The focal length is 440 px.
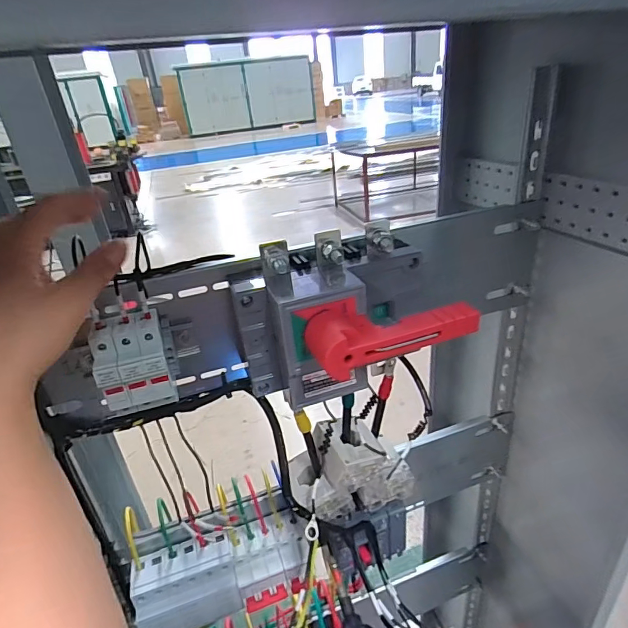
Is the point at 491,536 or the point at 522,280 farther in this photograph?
the point at 491,536

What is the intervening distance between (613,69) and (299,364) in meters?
0.403

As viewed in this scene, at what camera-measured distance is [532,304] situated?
56.1 cm

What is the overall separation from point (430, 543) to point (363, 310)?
802mm

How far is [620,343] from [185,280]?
0.453m

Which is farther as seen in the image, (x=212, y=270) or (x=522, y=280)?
(x=522, y=280)

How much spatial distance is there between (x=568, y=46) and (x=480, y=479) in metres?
0.583

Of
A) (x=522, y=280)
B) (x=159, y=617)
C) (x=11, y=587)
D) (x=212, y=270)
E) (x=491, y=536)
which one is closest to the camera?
(x=11, y=587)

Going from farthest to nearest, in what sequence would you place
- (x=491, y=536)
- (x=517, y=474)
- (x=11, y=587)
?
(x=491, y=536) → (x=517, y=474) → (x=11, y=587)

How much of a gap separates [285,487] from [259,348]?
0.159m

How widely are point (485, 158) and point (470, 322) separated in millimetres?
313

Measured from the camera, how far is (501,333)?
0.568 metres

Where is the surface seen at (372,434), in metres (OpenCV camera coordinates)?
(0.068, 0.142, 0.504)

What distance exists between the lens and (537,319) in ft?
1.849

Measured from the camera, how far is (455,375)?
767mm

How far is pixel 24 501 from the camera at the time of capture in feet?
0.786

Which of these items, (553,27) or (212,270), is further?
(553,27)

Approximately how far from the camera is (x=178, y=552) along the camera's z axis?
0.496 meters

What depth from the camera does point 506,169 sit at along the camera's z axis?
534mm

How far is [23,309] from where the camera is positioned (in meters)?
0.265

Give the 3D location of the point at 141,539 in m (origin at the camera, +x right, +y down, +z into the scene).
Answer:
(-0.205, 0.269, 0.514)

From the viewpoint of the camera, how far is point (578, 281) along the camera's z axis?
19.64 inches

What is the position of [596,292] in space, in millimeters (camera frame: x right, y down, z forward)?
(313, -23, 480)
